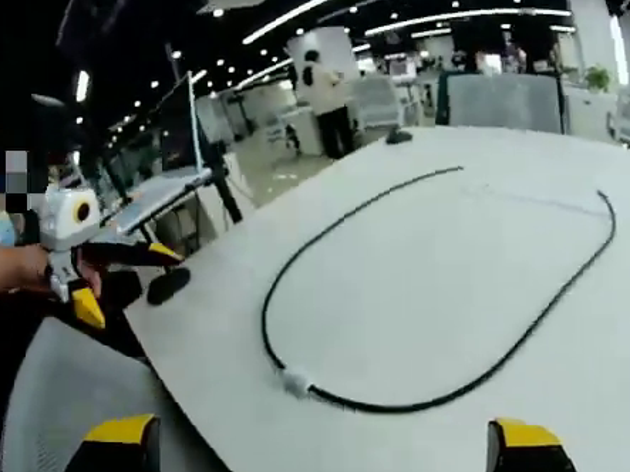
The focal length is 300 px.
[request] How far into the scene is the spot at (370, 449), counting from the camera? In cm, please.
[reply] 18cm.
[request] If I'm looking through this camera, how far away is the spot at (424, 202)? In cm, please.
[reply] 50cm.
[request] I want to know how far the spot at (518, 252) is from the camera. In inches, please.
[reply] 14in.
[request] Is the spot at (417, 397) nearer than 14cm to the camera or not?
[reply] Nope.
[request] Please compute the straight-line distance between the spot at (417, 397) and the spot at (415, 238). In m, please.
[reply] 0.24m.
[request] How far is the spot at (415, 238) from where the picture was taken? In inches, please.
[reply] 16in.
